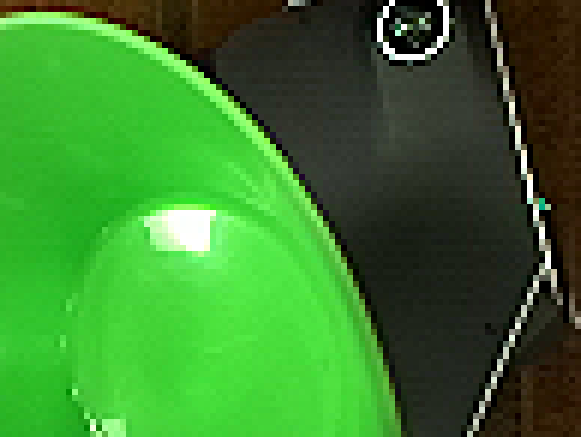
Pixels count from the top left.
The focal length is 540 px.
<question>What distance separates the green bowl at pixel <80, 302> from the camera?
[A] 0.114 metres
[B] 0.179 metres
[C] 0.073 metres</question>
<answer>[B] 0.179 metres</answer>
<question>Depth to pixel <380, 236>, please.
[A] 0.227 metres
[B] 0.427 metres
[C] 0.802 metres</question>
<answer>[B] 0.427 metres</answer>
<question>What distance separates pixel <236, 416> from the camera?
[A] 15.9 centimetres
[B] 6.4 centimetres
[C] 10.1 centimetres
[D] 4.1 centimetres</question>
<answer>[A] 15.9 centimetres</answer>
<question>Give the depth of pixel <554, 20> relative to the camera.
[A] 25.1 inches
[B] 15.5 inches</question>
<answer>[A] 25.1 inches</answer>
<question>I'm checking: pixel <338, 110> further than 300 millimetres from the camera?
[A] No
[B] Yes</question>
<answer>[B] Yes</answer>
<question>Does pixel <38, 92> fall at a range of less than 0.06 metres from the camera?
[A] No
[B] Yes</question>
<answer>[A] No</answer>
